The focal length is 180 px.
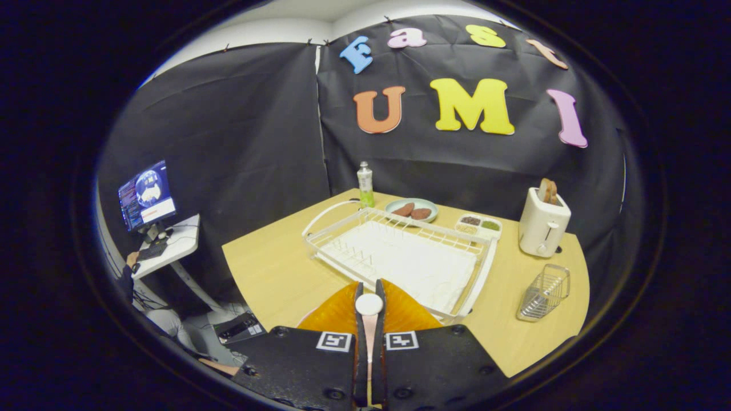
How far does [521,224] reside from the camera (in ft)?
1.548

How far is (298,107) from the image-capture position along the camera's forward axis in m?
0.818

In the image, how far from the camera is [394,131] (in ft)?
2.679

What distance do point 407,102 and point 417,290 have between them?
2.823 ft

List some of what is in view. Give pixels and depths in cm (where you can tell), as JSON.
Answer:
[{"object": "pale green dish", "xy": [412, 210], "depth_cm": 68.3}, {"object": "clear bottle", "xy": [365, 184]}, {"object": "small divided tray", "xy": [478, 225], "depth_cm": 54.9}, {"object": "small white side table", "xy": [171, 248]}, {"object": "orange plate", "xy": [331, 314]}, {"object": "wire basket", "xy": [544, 292]}]

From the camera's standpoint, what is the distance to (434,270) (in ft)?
1.172

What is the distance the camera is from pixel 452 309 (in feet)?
0.823

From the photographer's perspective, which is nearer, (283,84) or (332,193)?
(283,84)

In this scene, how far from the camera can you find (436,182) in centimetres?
79.8

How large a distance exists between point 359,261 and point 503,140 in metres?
0.733

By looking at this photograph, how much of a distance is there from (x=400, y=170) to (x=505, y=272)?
2.309 feet

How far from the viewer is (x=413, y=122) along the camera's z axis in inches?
29.20

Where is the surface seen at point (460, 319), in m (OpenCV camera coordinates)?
(0.114, 0.160, 0.174)

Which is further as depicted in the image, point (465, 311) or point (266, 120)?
point (266, 120)

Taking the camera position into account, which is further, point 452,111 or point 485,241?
point 452,111

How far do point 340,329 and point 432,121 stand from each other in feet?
2.811

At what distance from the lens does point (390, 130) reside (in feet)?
2.704

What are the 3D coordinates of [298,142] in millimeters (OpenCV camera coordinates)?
(-406, -439, 909)
